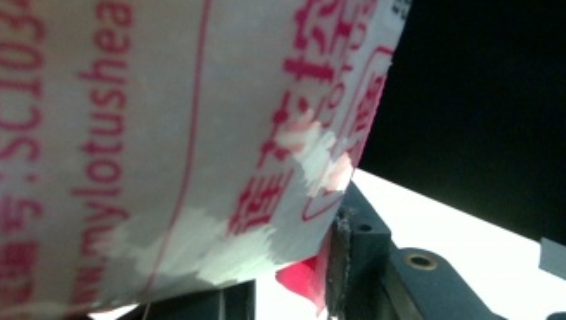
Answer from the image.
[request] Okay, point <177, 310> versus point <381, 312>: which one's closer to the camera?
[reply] point <177, 310>
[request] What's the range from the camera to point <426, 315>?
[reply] 2.4 inches
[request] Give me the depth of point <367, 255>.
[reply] 3.1 inches
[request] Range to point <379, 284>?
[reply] 3.1 inches
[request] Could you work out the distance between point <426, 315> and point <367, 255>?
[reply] 0.7 inches
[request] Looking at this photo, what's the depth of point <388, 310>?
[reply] 3.0 inches
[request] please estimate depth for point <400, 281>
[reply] 2.7 inches
